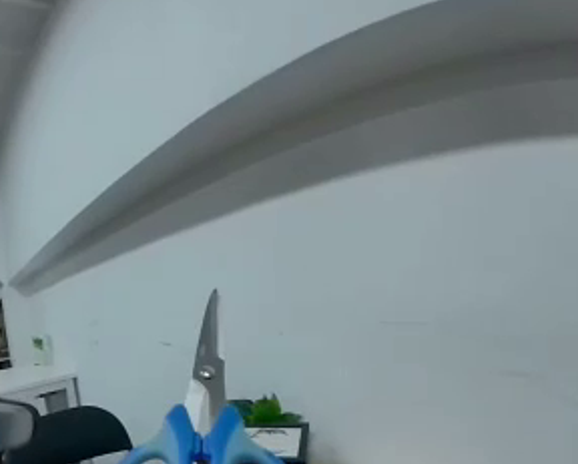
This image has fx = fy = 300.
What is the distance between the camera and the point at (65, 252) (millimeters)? around 1471 mm
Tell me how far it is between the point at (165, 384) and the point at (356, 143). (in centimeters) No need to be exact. around 92 cm
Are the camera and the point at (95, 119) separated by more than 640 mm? yes
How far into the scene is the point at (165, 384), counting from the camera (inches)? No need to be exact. around 35 in
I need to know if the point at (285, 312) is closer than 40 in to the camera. yes
